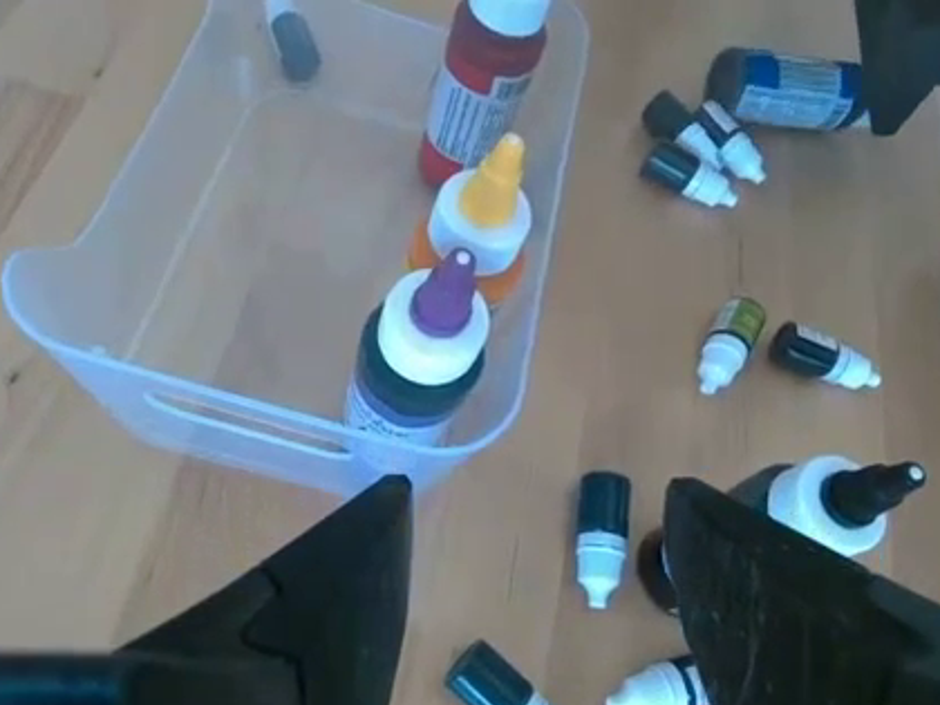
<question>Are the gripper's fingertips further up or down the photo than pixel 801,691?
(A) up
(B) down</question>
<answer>A</answer>
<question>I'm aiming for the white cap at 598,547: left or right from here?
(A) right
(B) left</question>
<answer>A</answer>
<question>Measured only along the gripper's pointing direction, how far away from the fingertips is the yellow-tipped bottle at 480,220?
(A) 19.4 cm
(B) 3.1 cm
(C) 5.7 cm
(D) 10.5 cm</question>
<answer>D</answer>
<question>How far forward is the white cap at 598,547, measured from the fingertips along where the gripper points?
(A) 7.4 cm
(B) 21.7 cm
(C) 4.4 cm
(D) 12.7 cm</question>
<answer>D</answer>
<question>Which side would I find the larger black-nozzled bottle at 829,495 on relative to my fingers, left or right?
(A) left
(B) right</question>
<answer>B</answer>
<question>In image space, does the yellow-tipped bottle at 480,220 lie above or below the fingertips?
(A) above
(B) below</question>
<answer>A</answer>
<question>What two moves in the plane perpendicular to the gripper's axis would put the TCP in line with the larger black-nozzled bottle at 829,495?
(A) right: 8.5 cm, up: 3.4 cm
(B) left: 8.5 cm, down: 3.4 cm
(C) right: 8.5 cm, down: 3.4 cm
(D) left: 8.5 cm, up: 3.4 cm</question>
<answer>C</answer>
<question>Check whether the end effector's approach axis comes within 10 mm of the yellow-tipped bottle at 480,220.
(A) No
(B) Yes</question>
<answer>A</answer>
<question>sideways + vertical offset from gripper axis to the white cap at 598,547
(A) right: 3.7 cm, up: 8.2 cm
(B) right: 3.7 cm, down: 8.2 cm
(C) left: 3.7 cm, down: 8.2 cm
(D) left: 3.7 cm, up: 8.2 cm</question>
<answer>B</answer>
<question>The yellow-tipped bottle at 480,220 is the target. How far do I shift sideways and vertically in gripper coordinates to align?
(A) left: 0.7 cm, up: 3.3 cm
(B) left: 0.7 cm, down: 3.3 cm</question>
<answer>A</answer>
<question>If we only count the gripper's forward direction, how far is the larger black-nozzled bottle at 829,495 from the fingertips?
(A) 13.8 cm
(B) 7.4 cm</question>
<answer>B</answer>
